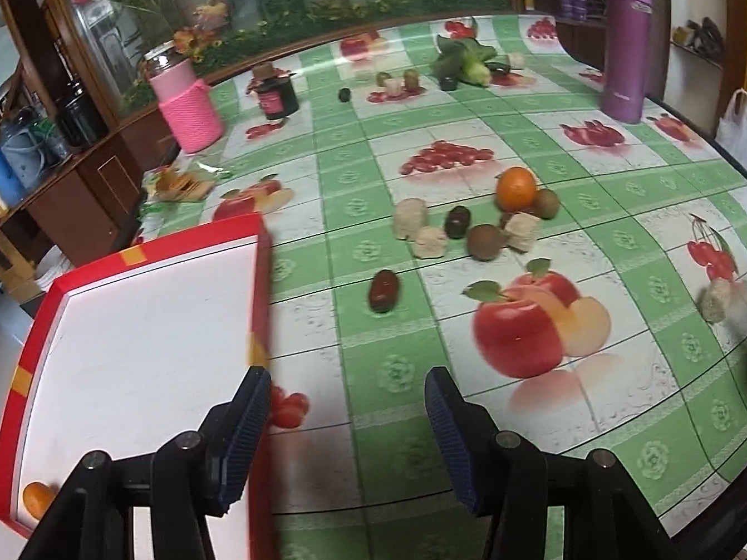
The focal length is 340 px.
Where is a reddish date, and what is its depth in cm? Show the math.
Position in the image: (384, 290)
Edge pixels: (384, 269), (384, 313)
Apparent size = 313 - 269 = 44 px
Real size ≈ 2.8 cm
Depth = focal length × real size / apparent size = 340 × 2.8 / 44 = 21.6 cm
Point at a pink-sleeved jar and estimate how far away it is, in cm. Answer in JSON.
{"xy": [185, 97], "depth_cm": 40.6}
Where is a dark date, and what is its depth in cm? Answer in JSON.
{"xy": [457, 221], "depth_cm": 22.8}
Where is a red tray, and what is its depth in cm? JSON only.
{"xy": [263, 292], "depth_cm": 22.4}
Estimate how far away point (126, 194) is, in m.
1.262
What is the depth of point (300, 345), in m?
0.208
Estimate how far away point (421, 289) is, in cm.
21.3
